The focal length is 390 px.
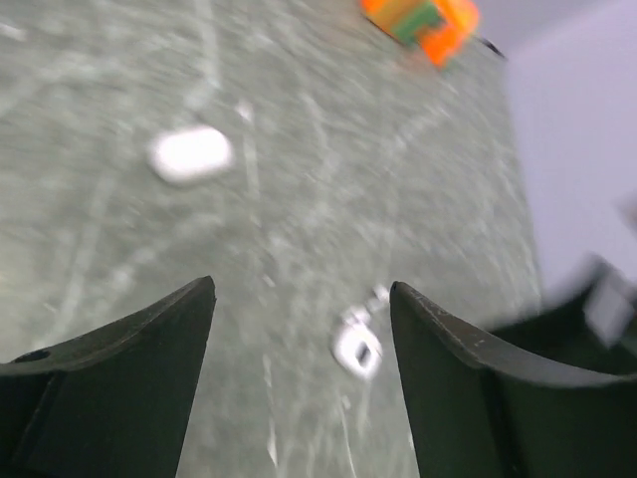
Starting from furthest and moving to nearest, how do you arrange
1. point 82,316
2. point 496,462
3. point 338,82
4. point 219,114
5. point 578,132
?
point 578,132, point 338,82, point 219,114, point 82,316, point 496,462

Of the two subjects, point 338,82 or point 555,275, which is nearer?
point 338,82

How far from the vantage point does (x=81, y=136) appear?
0.906 feet

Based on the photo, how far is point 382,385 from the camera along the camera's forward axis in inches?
16.27

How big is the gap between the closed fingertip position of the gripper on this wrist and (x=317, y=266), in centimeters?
24.0

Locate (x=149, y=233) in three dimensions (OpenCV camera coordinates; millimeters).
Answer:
(-127, -6, 294)

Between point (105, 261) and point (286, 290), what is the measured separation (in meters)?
0.153

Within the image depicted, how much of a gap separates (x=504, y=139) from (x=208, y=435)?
0.706 metres

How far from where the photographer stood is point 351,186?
17.44 inches

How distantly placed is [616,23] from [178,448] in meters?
0.920

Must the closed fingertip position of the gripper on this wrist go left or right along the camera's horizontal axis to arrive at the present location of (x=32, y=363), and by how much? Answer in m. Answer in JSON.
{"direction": "left", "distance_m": 0.045}

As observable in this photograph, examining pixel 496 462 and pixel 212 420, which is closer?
pixel 496 462

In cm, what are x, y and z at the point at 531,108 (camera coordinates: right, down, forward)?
(43.8, -27.2, 78.7)

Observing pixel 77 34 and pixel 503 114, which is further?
pixel 503 114

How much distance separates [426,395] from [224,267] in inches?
9.87

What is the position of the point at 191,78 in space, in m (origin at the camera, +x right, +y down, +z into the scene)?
(-0.111, -0.144, 0.341)

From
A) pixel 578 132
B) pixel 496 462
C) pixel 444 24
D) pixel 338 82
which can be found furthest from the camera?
pixel 578 132

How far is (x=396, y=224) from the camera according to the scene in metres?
0.480

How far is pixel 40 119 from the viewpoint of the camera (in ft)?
0.861

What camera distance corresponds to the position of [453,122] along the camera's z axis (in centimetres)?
62.2

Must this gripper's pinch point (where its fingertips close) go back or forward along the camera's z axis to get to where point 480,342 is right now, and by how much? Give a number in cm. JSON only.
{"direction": "back", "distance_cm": 6.1}

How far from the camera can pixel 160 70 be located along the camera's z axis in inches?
12.77

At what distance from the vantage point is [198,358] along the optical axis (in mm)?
137

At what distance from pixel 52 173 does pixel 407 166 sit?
0.399 metres

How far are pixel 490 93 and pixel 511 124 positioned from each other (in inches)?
3.32

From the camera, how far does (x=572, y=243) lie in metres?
0.720

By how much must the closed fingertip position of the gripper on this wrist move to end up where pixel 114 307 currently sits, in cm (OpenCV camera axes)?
(-13.5, 2.8, 12.0)
